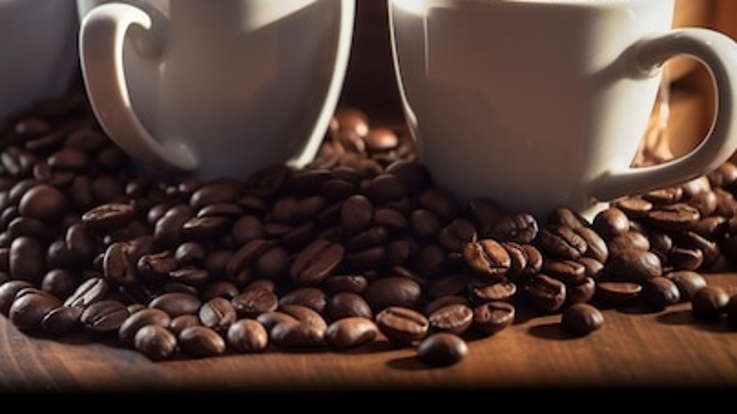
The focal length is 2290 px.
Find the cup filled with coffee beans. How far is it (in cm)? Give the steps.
Position in the image: (216, 48)
Edge pixels: (81, 55), (351, 41)
Size in pixels = √((351 − 81)² + (55 − 41)²) = 270 px
Real size ≈ 7.8 cm
Distance from the camera = focal length × real size ÷ size in pixels = 2290 × 7.8 ÷ 270 = 66.2 cm
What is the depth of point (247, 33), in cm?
64.8
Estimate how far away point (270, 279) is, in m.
0.62
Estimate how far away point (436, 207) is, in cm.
63.1
